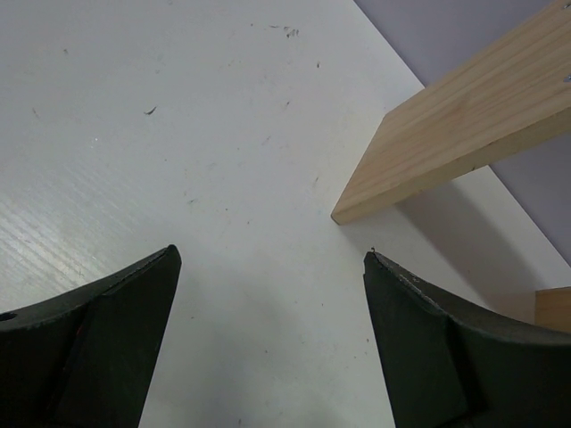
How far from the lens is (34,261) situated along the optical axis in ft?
0.672

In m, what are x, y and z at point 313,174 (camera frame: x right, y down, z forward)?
(0.030, -0.042, 0.354)

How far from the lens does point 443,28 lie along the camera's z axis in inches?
19.20

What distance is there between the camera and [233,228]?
285 mm

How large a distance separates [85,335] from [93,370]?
1.1 centimetres

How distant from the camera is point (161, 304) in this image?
0.130 m

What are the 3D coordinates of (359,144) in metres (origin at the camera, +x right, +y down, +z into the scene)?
(0.089, -0.085, 0.410)

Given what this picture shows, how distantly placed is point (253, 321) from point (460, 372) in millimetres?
216

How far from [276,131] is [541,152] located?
17.85 inches

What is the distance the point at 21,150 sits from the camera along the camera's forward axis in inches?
8.61

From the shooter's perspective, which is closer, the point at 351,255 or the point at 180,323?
the point at 180,323

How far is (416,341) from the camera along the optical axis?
0.092 meters

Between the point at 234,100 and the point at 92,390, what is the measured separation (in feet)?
0.934

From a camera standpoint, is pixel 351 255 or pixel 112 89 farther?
pixel 351 255

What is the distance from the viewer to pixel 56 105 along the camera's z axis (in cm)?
23.8

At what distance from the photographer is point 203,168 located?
0.940ft

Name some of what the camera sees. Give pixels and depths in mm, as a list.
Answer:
- shelf side panel (464, 125): 272 mm

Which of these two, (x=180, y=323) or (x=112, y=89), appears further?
(x=112, y=89)
